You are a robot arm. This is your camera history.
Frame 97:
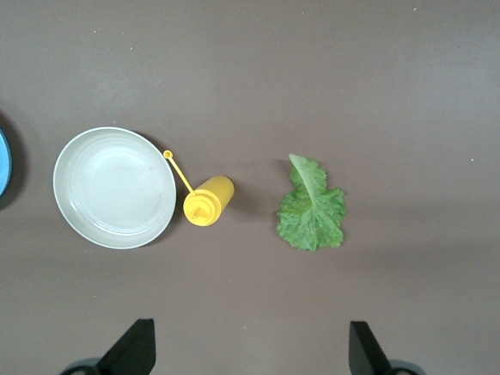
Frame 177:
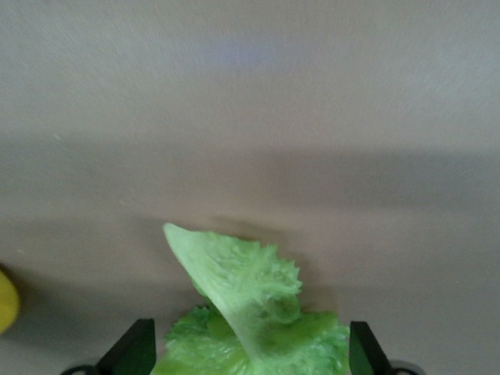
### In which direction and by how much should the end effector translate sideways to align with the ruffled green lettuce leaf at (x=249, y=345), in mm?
Left: 3 mm.

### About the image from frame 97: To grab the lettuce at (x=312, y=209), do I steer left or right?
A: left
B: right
B

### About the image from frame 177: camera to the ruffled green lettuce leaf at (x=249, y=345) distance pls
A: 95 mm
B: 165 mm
B

